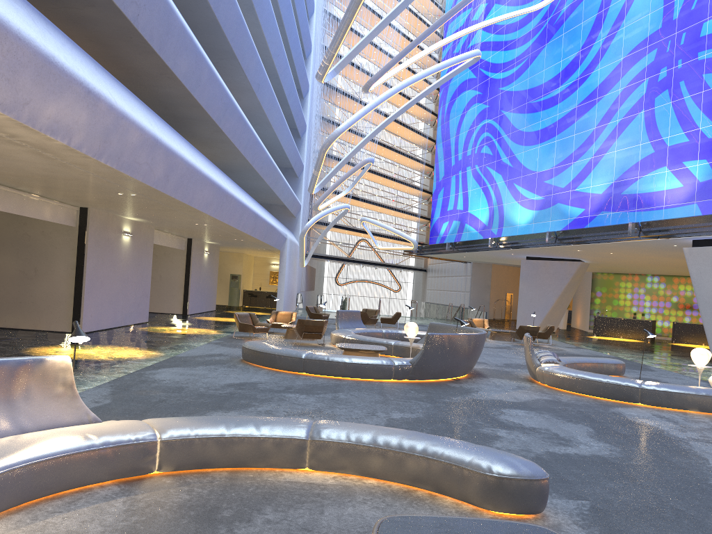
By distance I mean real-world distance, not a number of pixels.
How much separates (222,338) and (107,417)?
10.7m

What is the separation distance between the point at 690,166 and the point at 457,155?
62.2ft

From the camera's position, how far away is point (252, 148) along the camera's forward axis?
21.6 metres

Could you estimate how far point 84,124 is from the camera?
28.2 feet

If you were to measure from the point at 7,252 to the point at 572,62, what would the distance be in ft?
80.8

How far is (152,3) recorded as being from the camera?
10733mm

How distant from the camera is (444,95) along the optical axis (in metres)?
41.8

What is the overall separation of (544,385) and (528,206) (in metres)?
19.9

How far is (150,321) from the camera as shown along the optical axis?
2259 centimetres

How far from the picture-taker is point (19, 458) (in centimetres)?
445

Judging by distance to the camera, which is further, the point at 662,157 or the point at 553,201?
the point at 553,201

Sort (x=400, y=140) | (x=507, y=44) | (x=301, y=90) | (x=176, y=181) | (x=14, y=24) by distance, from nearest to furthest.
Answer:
(x=14, y=24) → (x=176, y=181) → (x=507, y=44) → (x=301, y=90) → (x=400, y=140)

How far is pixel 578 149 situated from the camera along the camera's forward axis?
2763 centimetres

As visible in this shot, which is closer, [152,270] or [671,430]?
[671,430]

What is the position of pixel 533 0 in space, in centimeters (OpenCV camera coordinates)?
(922, -1493, 3197)

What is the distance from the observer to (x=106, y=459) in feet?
16.5

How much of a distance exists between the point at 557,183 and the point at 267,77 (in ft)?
47.4

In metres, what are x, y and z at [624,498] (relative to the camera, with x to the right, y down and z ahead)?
(2.48, 1.95, 5.69)

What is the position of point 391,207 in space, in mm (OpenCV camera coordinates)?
(3141, -7202, 55131)

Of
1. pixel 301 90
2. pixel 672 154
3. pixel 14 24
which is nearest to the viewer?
pixel 14 24

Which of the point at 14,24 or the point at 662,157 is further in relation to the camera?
the point at 662,157

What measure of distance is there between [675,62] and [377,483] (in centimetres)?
2282
